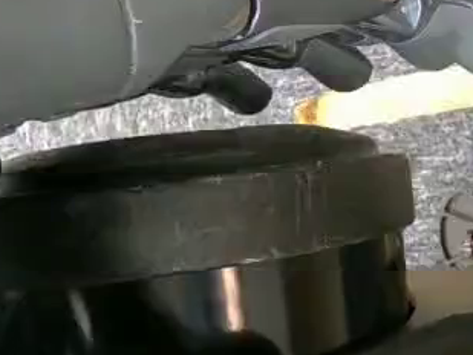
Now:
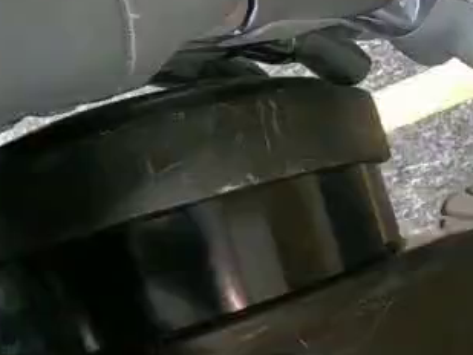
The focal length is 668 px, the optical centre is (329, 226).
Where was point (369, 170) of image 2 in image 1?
[391, 235]
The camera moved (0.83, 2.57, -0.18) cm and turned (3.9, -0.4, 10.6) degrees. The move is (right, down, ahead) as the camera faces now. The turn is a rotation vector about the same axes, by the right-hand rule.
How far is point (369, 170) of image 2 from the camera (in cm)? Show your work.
Match in image 1: (391, 235)
Lens distortion: small
Without the rotation = (391, 235) rotated by (-3.9, 0.4, -10.6) degrees = (401, 268)
Shift in y = 268 - 170 = 98 px
Pixels from centre = 268 - 226 = 42 px
Depth = (focal length * move down - pixels from centre * move ahead) / shift = (668 * 2.57 - 42 * (-0.18)) / 98 = (1716.76 - (-7.56)) / 98 = 1724.32 / 98 = 17.6 cm
